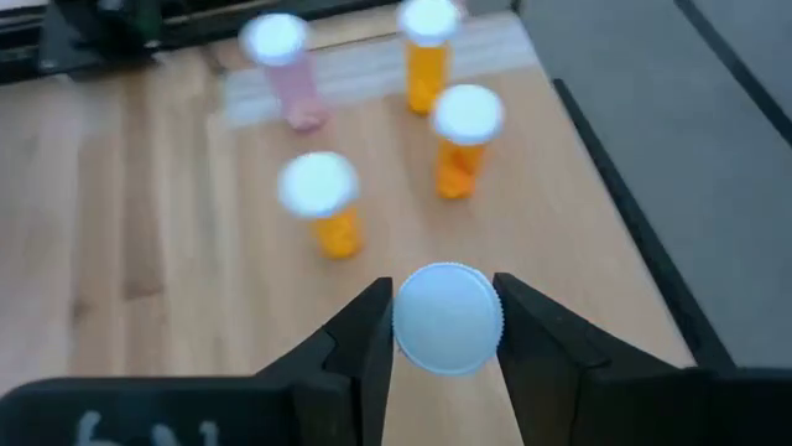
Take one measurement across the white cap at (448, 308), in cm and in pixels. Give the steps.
True size ≈ 2.5 cm
Edges: (448, 263), (448, 374)
Apparent size = 374 − 263 = 111 px
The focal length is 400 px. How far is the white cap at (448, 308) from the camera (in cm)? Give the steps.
Distance from the camera = focal length × true size / apparent size = 400 × 2.5 / 111 = 9.0 cm
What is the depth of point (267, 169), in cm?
22.3
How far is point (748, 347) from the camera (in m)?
1.11
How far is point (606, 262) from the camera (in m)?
0.20
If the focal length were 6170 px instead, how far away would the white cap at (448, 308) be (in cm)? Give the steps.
Distance from the camera = focal length × true size / apparent size = 6170 × 2.5 / 111 = 139.0 cm
